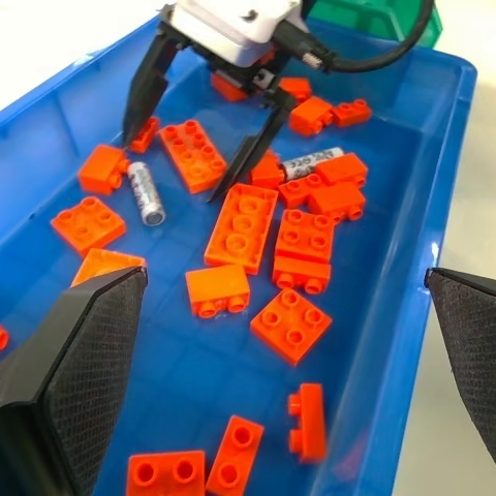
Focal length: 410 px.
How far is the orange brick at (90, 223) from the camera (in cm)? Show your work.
Physical span ≈ 2.9 cm
Edge pixels: (65, 239), (111, 211)
Span in pixels = √((111 - 65)² + (239 - 211)²) = 54 px
Distance = focal length · physical span / span in pixels = 410 · 2.9 / 54 = 22.0 cm
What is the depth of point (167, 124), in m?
0.302
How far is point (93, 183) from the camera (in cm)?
25.0
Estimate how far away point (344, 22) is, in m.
0.306
